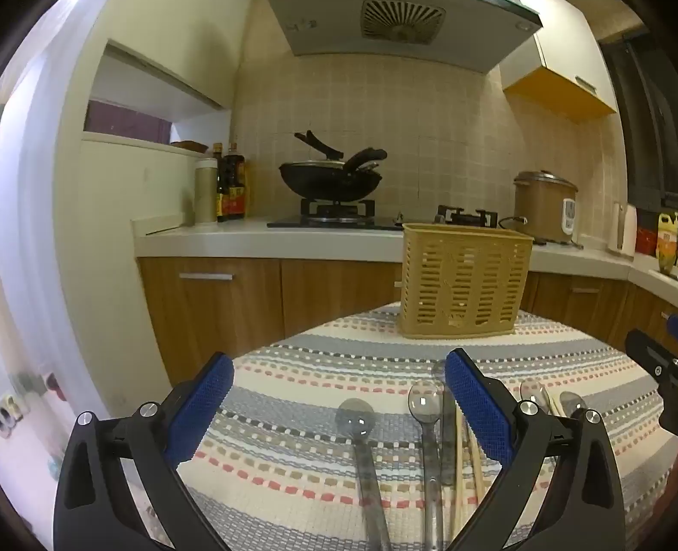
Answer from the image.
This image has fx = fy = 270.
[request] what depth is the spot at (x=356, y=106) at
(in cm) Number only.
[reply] 94.2
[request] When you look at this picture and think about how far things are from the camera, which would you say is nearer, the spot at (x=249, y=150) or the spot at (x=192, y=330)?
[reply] spot at (x=192, y=330)
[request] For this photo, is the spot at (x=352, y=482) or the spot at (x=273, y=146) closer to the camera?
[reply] spot at (x=352, y=482)
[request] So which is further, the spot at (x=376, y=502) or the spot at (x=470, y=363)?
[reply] spot at (x=376, y=502)
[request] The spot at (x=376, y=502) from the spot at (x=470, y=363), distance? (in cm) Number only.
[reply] 12.6
